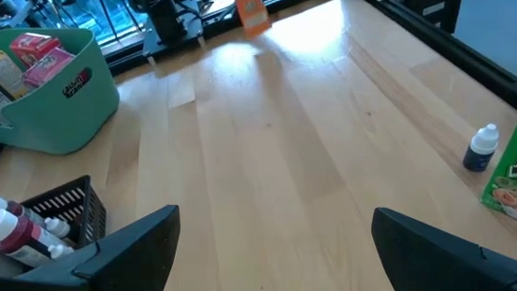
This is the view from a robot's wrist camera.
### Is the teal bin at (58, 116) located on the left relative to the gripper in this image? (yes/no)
yes

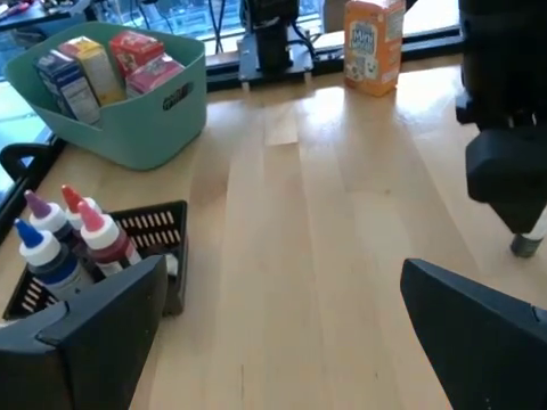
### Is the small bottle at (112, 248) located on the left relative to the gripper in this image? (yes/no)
yes

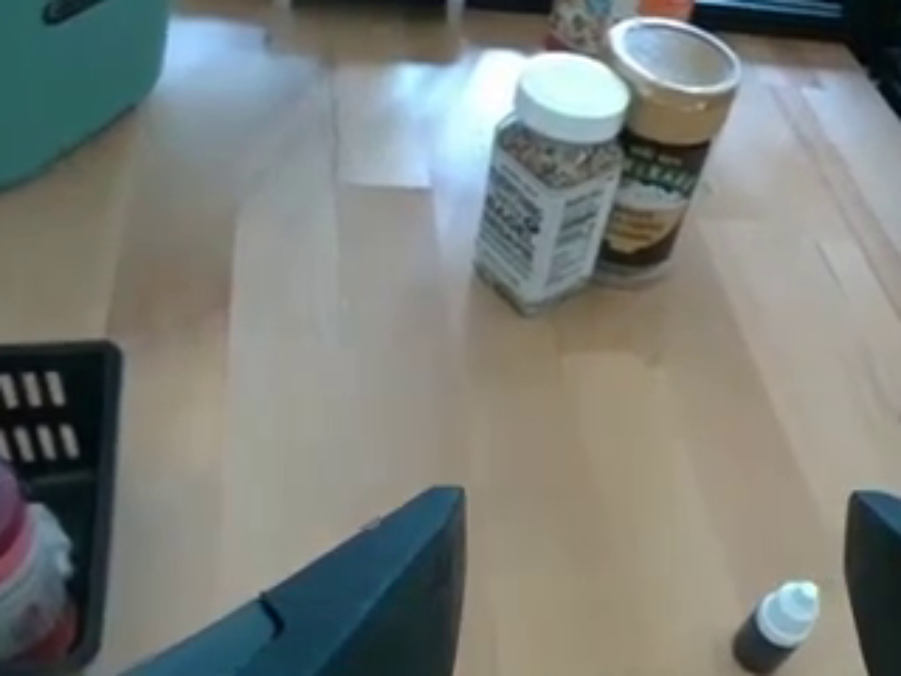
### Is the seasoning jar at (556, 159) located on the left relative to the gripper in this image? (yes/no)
yes

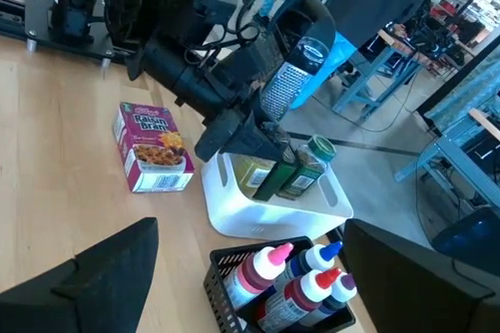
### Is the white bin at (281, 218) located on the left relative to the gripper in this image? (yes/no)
no

